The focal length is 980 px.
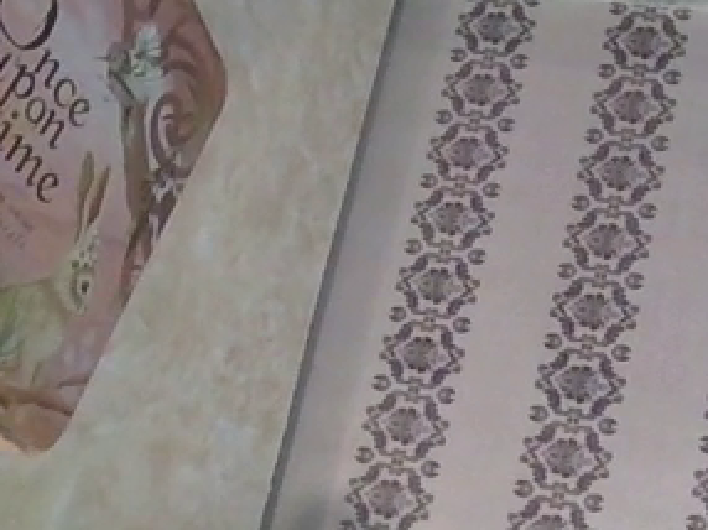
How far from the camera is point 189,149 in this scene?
1.328 feet

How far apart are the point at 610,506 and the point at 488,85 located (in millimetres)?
374

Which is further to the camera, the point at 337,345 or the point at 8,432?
the point at 337,345

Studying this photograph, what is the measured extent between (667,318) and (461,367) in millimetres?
170

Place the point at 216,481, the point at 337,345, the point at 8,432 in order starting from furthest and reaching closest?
the point at 337,345 → the point at 216,481 → the point at 8,432

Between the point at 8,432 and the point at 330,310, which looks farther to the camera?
the point at 330,310

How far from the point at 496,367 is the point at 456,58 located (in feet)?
0.925

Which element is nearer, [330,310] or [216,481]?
[216,481]

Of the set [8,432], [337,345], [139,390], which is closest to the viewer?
[8,432]

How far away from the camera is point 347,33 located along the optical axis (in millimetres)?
746

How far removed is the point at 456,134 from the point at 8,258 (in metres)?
0.578

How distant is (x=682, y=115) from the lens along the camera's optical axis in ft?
2.597

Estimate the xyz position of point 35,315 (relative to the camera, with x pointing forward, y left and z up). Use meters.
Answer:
(0.333, 0.103, -0.017)

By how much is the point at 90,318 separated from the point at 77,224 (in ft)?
0.117

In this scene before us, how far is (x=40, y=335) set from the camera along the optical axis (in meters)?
0.337

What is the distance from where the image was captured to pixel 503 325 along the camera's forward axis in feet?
2.588

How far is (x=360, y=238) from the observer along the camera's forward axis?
84.6 cm

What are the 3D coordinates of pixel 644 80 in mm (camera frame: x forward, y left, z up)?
(810, -248, 157)

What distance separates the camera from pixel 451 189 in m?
0.836

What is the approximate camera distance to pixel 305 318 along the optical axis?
0.752m

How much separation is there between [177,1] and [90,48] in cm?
5.4

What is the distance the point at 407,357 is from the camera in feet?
2.643

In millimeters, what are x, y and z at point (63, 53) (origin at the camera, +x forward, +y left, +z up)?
(329, 92, 68)
